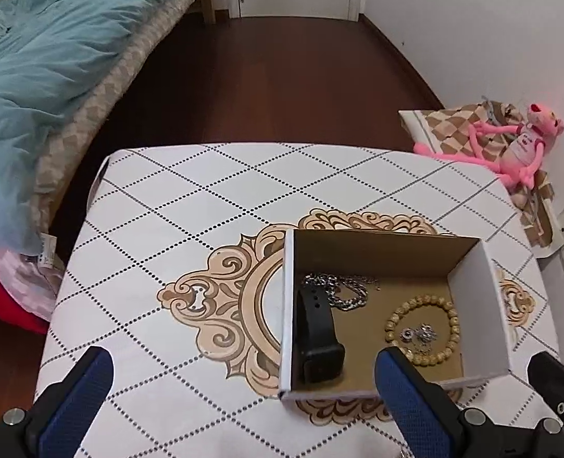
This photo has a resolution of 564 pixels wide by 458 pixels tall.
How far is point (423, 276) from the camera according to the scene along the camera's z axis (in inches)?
11.54

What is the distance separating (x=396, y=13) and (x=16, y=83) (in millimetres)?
1838

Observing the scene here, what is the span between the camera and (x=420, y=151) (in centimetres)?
72.6

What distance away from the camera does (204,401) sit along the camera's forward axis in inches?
8.83

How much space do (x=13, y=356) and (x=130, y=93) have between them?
1.23 metres

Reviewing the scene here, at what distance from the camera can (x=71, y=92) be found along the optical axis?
1.375 ft

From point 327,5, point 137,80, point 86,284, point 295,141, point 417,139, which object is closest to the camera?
point 86,284

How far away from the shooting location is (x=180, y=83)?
1.34 m

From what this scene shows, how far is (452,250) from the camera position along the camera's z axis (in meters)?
0.26

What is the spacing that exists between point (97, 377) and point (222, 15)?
246.0 centimetres

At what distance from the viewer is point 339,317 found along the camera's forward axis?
27.2 centimetres

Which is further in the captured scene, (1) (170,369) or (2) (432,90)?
(2) (432,90)

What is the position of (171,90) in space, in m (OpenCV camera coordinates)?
(-0.486, -0.646, 1.302)

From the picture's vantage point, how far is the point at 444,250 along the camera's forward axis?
0.849ft

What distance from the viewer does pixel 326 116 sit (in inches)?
47.54

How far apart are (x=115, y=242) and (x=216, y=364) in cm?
17.1

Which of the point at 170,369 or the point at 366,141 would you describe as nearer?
the point at 170,369

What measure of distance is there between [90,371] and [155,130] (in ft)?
3.94

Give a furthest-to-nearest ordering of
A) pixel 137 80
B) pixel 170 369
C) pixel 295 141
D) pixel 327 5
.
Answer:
pixel 327 5 → pixel 137 80 → pixel 295 141 → pixel 170 369

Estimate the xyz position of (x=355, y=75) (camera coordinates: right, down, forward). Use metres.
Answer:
(0.386, -0.767, 1.444)

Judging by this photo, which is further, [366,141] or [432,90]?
[432,90]

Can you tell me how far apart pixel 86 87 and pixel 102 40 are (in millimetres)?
130

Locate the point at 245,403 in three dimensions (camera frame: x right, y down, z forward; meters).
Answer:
(-0.027, 0.138, 0.226)
